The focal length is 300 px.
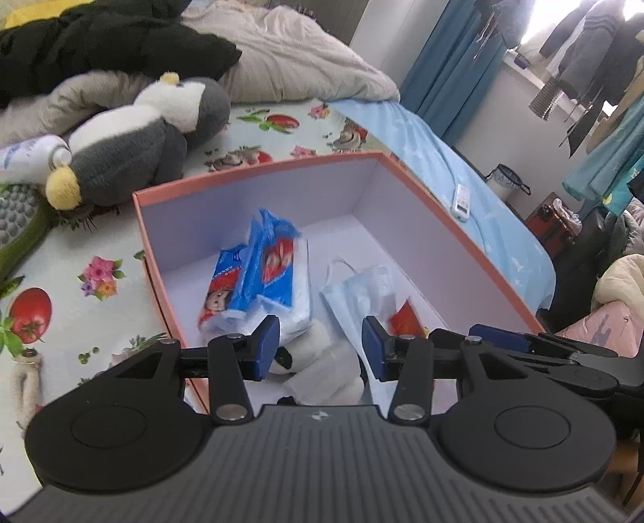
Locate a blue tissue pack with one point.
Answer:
(261, 277)

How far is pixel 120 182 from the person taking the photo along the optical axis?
0.28m

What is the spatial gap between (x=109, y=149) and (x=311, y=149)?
0.38m

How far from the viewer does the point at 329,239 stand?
0.42 meters

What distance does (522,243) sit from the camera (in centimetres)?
61.9

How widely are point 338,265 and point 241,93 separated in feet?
1.40

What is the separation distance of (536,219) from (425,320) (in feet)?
4.92

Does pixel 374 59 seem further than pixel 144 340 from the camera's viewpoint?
Yes

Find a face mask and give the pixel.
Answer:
(358, 289)

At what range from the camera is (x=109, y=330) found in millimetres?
246

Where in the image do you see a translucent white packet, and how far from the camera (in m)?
[334, 370], 0.247 m

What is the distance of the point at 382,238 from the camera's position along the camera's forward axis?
1.416ft

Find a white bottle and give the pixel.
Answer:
(28, 156)

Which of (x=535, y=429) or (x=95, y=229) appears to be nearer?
(x=535, y=429)

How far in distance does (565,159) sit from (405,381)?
7.566 feet

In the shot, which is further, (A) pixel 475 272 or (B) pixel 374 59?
(B) pixel 374 59

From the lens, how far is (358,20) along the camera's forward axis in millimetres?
1463

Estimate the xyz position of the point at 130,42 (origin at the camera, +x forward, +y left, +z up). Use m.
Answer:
(0.338, 0.327, 0.361)

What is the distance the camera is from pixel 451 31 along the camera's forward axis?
168.6 centimetres

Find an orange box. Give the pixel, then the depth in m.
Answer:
(257,176), 0.291 m

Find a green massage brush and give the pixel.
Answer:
(16, 225)

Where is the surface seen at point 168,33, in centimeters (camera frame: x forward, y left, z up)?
(36.6, 26.6, 38.0)

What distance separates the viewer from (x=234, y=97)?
21.65 inches
